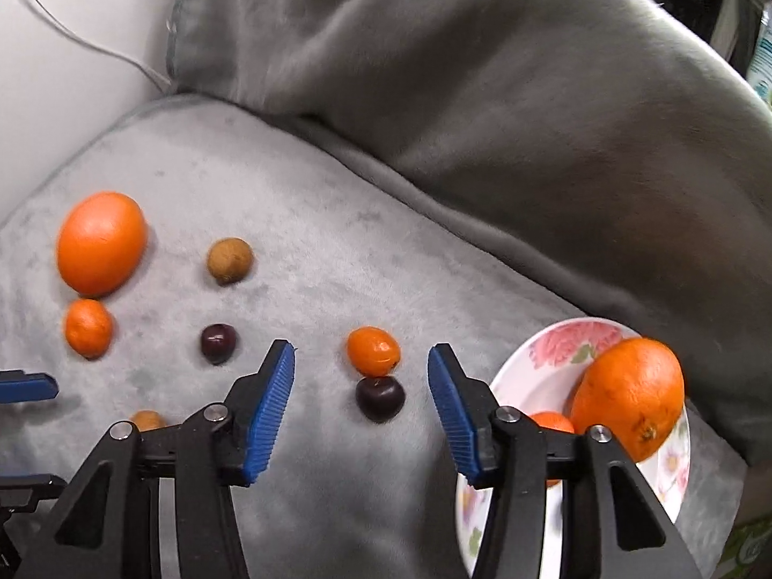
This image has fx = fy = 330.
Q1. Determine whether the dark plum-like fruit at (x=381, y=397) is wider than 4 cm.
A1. No.

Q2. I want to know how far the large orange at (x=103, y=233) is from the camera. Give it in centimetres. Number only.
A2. 16.0

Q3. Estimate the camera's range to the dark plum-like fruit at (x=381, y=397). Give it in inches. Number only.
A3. 5.8

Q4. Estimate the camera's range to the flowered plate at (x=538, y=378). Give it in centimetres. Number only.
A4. 15.2

